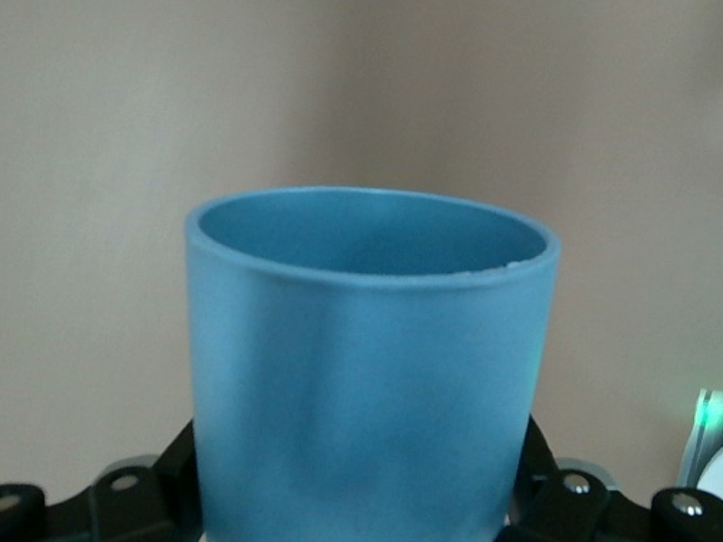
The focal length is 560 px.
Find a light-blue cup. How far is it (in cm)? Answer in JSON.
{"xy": [367, 321], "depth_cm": 12.4}
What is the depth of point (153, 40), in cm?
42.8
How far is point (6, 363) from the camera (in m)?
0.41
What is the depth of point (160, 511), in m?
0.10
